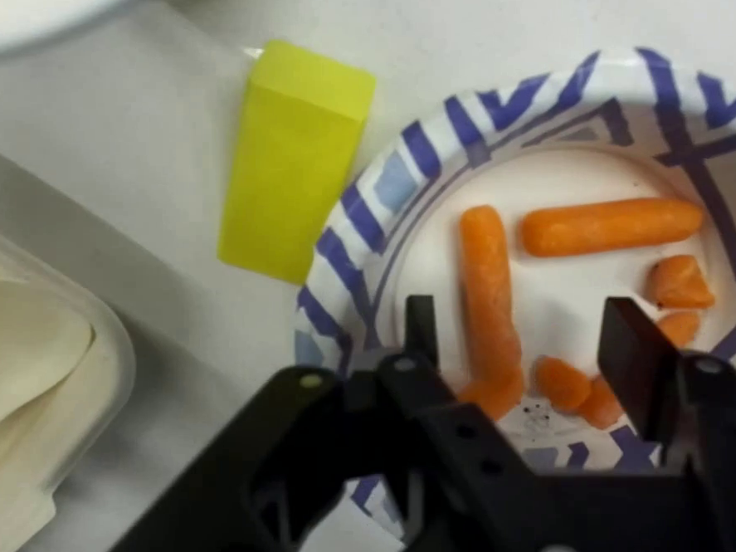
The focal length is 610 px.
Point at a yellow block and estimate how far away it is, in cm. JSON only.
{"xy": [307, 99], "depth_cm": 15.2}
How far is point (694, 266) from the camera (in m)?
0.181
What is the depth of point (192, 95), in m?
0.169
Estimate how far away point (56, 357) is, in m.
0.166
